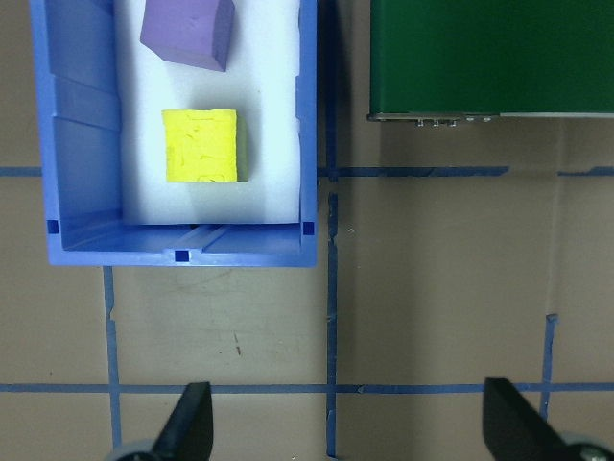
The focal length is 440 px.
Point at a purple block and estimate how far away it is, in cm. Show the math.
Location: (188, 33)
Endpoints: (143, 22), (229, 36)
Size in the image = sqrt((229 - 143)^2 + (36 - 22)^2) = 87 px
Actual size ≈ 7.6 cm
Depth = focal length * actual size / size in the image = 440 * 7.6 / 87 = 38.4 cm
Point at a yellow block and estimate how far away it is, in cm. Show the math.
Location: (201, 136)
Endpoints: (199, 111), (200, 181)
Size in the image = sqrt((200 - 199)^2 + (181 - 111)^2) = 70 px
Actual size ≈ 6.0 cm
Depth = focal length * actual size / size in the image = 440 * 6.0 / 70 = 37.7 cm
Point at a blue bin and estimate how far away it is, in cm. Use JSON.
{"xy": [80, 114], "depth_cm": 37.2}
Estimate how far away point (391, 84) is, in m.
0.361
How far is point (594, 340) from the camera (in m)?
0.475
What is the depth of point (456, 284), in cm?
47.3
